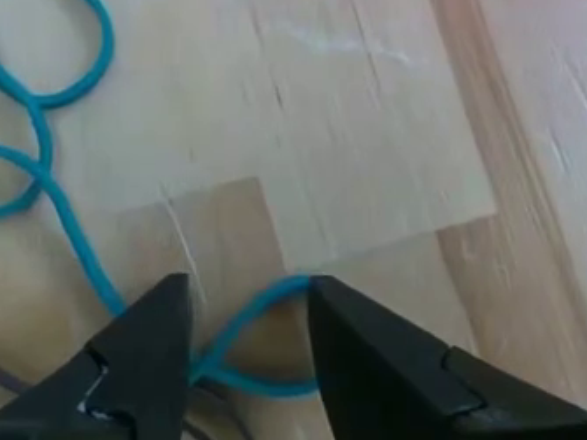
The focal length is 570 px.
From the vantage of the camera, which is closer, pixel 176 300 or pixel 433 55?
pixel 176 300

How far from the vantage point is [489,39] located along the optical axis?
0.121m

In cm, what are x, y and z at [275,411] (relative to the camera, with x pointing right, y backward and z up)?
(-0.4, -11.1, -3.7)

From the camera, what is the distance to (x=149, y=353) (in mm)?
71

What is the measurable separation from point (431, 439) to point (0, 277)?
0.268 ft

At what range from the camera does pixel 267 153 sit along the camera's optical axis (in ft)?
0.371

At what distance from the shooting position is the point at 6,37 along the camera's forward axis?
4.18 inches

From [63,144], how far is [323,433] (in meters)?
0.075

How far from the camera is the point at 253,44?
0.373ft

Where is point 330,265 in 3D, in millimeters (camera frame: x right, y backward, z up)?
(7, -114, -9)

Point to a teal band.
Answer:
[233,323]

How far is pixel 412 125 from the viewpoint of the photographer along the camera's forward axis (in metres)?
0.118

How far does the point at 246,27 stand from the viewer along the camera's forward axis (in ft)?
0.372

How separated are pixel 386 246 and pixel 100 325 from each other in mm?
58

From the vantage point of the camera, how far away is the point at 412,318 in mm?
116

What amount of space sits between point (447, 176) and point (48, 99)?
0.262ft
